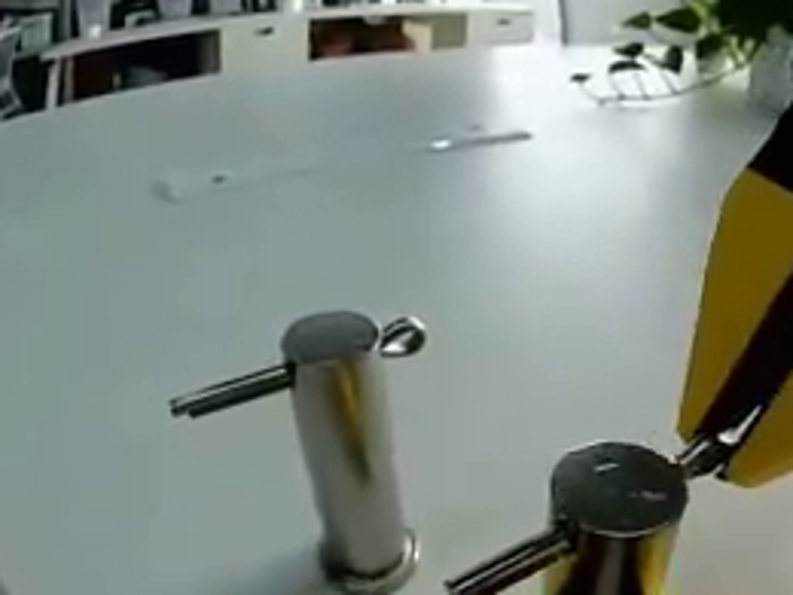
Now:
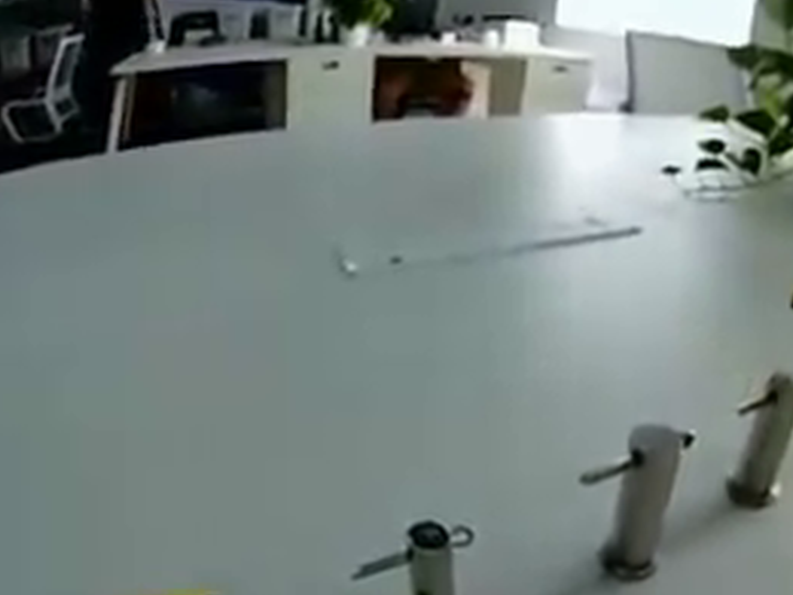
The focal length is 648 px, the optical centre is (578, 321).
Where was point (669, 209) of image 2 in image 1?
[575, 118]
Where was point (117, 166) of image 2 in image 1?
[3, 132]
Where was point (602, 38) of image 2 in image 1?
out of view
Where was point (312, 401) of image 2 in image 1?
[52, 339]
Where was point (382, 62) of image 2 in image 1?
[318, 25]
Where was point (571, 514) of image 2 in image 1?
[304, 480]
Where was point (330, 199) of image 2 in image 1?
[185, 133]
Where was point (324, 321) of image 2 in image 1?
[110, 251]
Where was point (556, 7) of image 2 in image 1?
out of view
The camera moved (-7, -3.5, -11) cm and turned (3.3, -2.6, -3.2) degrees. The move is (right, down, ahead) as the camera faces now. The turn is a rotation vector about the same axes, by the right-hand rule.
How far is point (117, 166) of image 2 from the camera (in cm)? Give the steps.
Same point in image 1: (3, 132)
Lens distortion: too large to triangulate
Estimated depth ≈ 70.2 cm
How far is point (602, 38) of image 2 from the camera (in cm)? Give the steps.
Same point in image 1: out of view, so can't triangulate
Estimated depth ≈ 400.3 cm
